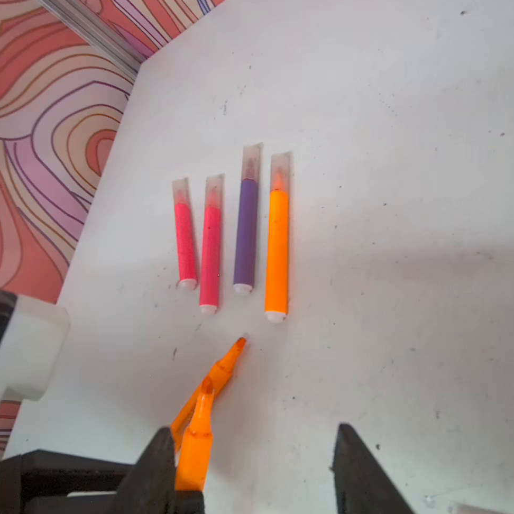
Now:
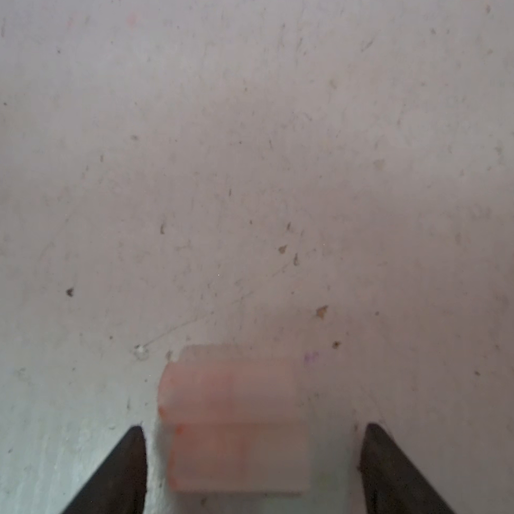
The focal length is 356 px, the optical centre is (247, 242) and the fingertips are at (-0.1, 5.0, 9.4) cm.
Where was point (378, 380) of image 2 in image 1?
out of view
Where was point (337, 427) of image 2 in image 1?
out of view
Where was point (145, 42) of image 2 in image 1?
[415, 289]
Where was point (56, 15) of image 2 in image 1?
[359, 272]
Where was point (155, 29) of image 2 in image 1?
[421, 280]
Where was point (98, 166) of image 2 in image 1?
[390, 366]
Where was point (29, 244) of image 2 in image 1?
[351, 410]
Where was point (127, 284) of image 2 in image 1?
[415, 449]
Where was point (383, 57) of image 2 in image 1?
out of view
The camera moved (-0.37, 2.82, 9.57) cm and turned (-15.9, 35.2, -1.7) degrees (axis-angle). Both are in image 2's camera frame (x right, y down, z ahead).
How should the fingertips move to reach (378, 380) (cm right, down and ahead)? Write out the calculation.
Same point in image 1: out of view, so can't triangulate
Estimated depth ≈ 10.0 cm
Right of the camera ≈ 3.7 cm
Down from the camera ≈ 3.6 cm
From the fingertips = (right, down, depth) − fingertips = (3.7, 3.6, 10.0) − (-0.1, 5.0, 9.4) = (3.8, -1.4, 0.6) cm
Between the fingers? maybe
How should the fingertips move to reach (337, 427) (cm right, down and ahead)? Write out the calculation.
Same point in image 1: out of view, so can't triangulate
Estimated depth ≈ 9.9 cm
Right of the camera ≈ 2.5 cm
Down from the camera ≈ 4.9 cm
From the fingertips = (right, down, depth) − fingertips = (2.5, 4.9, 9.9) − (-0.1, 5.0, 9.4) = (2.6, -0.1, 0.5) cm
Between the fingers? maybe
